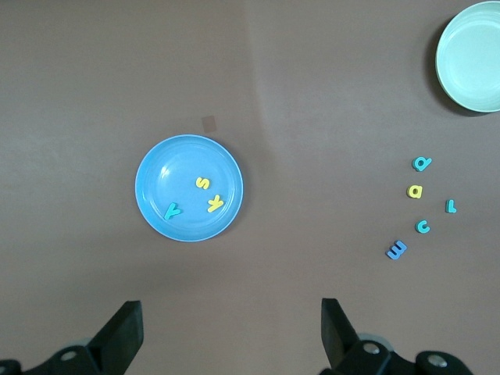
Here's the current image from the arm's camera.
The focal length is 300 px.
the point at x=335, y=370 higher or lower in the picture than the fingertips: lower
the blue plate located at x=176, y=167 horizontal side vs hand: left
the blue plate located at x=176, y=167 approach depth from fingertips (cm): 41.3
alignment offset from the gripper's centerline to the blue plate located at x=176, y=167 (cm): left: 13.4 / up: 7.0
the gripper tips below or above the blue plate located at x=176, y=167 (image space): below
